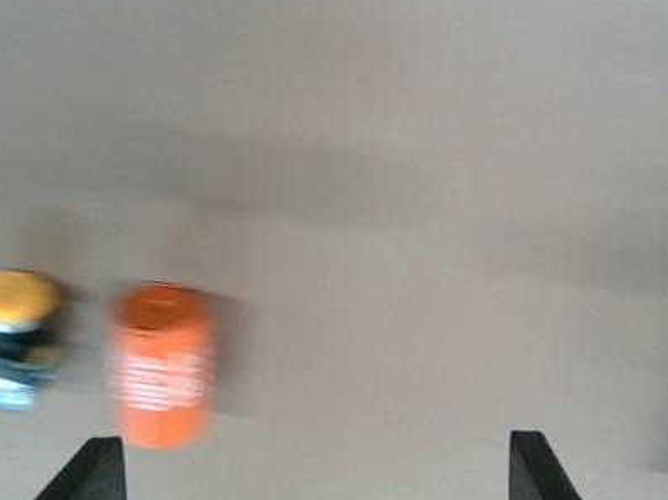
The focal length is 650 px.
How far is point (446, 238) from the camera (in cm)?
33.1
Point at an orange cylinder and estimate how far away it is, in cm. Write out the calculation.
Pixel: (162, 364)
Opposite edges: (163, 283), (163, 448)
Size in pixels = 448 - 283 = 165 px
Real size ≈ 9.0 cm
Depth = focal length · real size / size in pixels = 650 · 9.0 / 165 = 35.5 cm
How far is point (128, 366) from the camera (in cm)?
33.3
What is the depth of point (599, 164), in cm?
30.6
